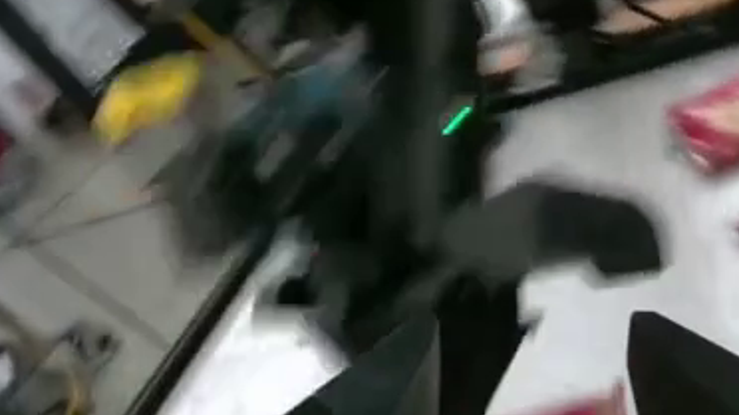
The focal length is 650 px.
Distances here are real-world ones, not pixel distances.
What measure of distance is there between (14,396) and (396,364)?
312.6 cm

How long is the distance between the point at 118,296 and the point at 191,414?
9.561 feet

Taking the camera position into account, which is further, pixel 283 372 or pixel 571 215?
pixel 283 372

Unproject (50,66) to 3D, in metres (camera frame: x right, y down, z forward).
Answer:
(-2.623, -1.172, 5.927)

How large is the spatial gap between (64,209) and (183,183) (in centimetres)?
521.4

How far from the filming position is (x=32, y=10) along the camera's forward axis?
583.6cm

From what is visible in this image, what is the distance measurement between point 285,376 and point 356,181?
14.35 inches

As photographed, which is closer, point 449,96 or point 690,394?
point 690,394

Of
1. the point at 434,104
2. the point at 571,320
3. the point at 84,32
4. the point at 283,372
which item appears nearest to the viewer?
the point at 434,104

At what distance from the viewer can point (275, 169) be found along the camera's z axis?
0.187 metres

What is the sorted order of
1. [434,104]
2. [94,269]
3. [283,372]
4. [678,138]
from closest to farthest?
[434,104] → [678,138] → [283,372] → [94,269]

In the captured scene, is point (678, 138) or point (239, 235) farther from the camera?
point (678, 138)

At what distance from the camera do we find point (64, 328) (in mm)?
3095

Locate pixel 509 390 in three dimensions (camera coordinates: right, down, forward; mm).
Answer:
(88, 114, 389)

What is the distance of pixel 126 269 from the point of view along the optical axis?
3533 mm

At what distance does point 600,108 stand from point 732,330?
309 millimetres

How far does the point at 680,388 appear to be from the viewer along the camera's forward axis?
7.8 cm

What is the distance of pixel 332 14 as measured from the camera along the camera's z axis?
19.9 centimetres

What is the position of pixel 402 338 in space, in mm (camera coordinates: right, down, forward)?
(5, 19, 93)

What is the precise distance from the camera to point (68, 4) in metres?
5.947

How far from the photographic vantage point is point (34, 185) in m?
5.759

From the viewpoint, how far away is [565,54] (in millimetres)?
646

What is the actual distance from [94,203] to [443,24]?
4881 millimetres
